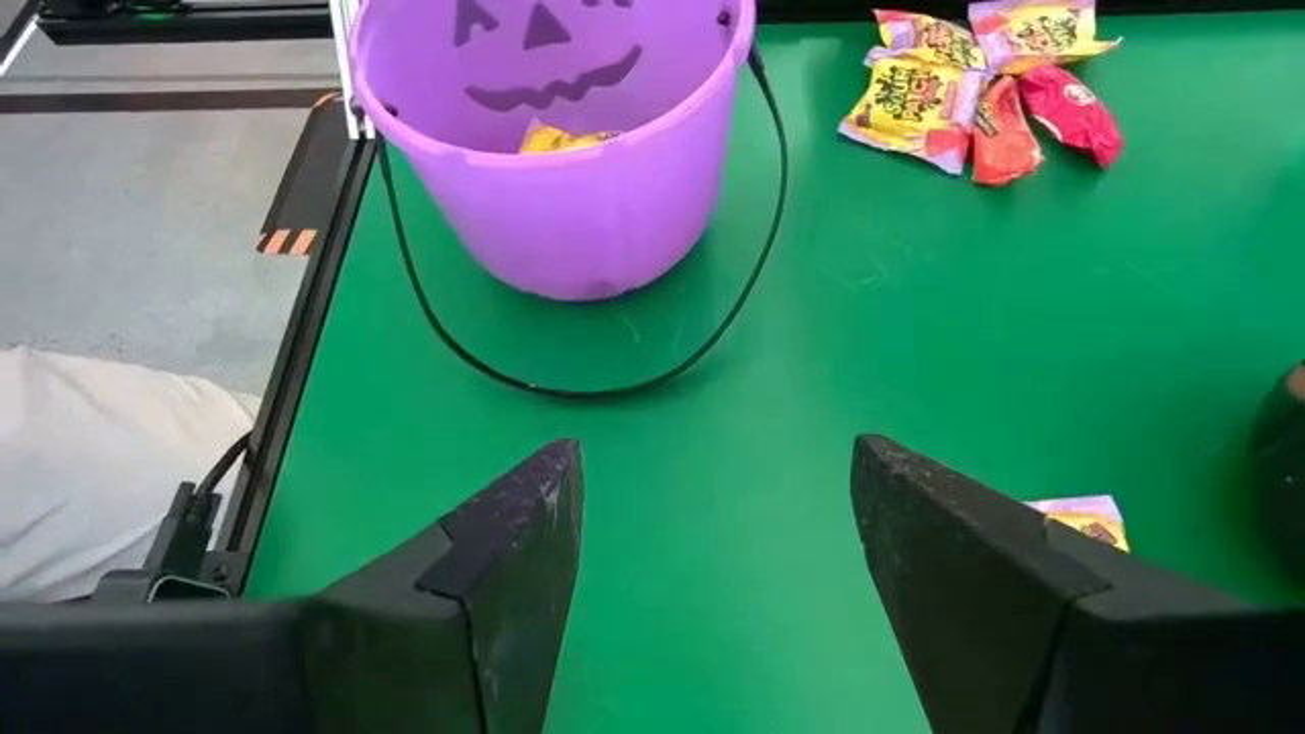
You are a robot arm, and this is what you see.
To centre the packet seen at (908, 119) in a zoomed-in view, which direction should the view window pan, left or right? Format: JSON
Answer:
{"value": "right"}
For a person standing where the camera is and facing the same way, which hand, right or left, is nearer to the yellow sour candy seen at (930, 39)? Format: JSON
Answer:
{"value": "right"}
